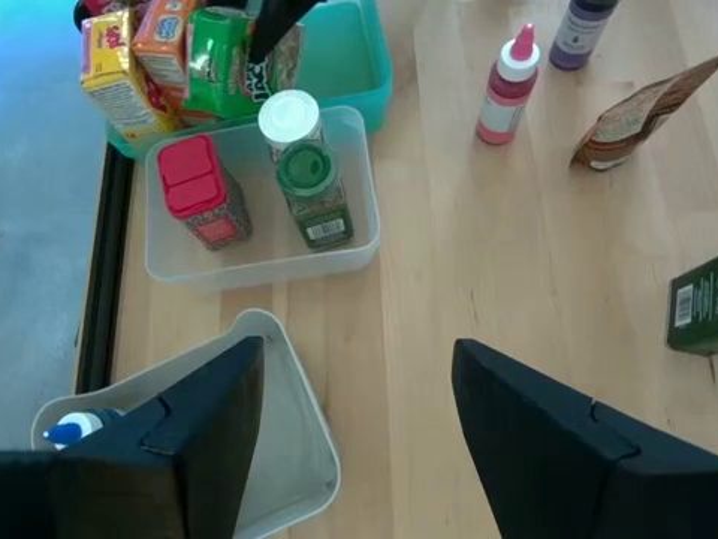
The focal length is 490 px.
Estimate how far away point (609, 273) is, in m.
0.384
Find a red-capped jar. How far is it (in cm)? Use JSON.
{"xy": [199, 186], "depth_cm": 37.2}
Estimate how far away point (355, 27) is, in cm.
49.8
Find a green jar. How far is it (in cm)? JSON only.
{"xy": [310, 171], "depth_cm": 33.6}
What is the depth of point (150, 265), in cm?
39.8
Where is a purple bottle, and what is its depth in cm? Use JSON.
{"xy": [575, 39], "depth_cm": 41.1}
